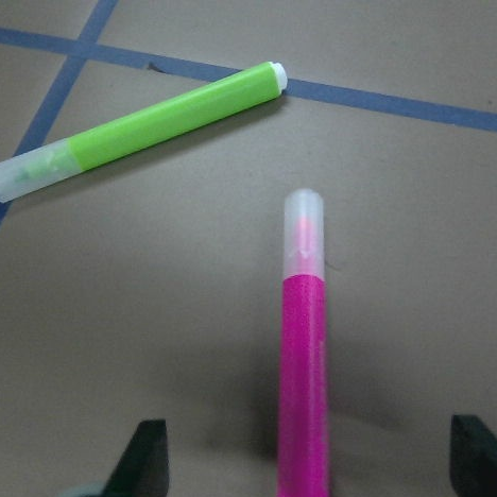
At what distance from the camera does the pink pen at <304, 435> appear (cm)? A rough figure will do. Digits only.
16
